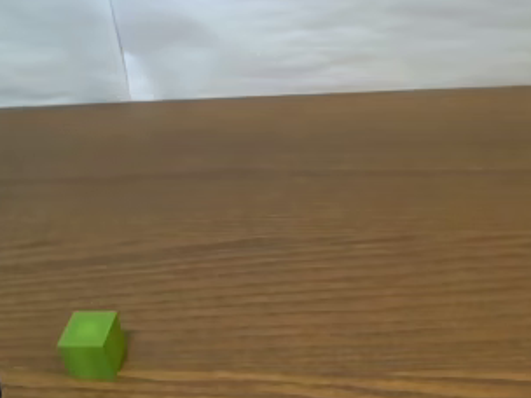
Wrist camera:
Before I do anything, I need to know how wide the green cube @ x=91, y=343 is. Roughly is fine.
approx. 4 centimetres
